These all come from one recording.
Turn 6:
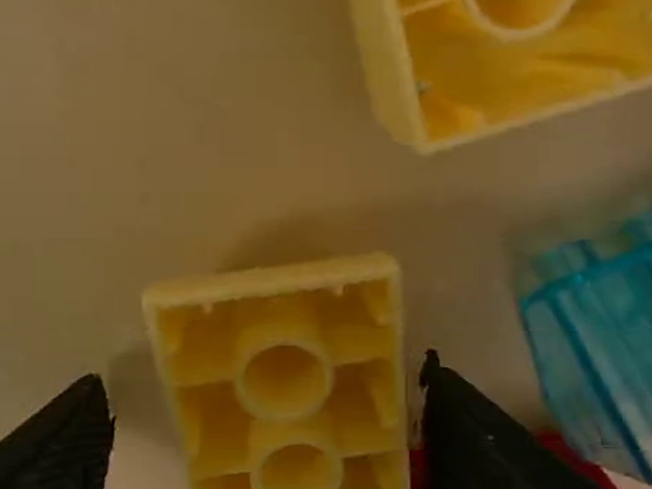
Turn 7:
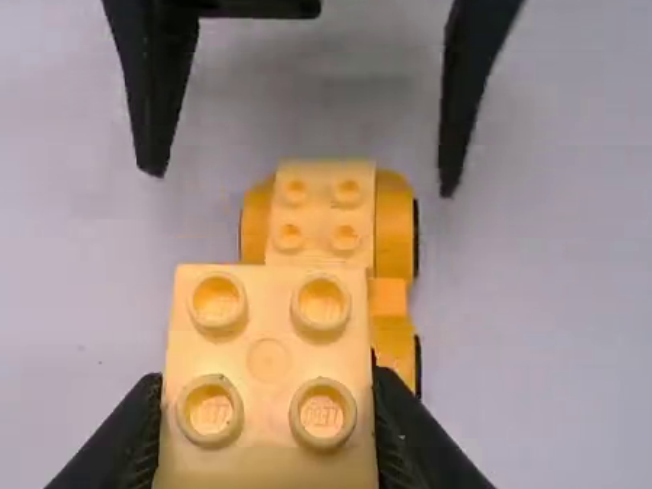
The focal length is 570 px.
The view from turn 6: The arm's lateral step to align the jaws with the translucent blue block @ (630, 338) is 57 mm right.
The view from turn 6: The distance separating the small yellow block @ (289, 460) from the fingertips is 15 mm.
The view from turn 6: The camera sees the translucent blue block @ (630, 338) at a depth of 88 mm.
